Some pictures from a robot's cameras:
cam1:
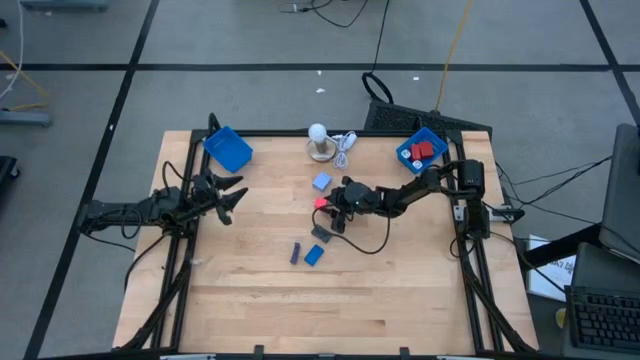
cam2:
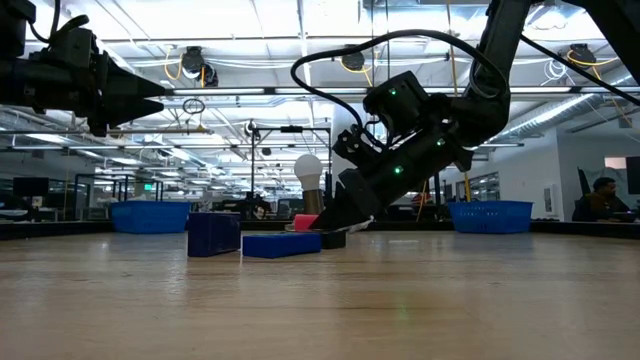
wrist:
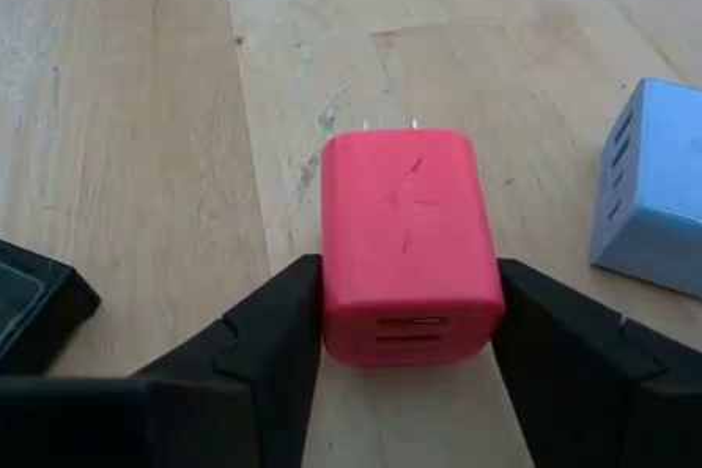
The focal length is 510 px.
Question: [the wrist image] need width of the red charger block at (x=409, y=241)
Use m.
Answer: roughly 0.03 m

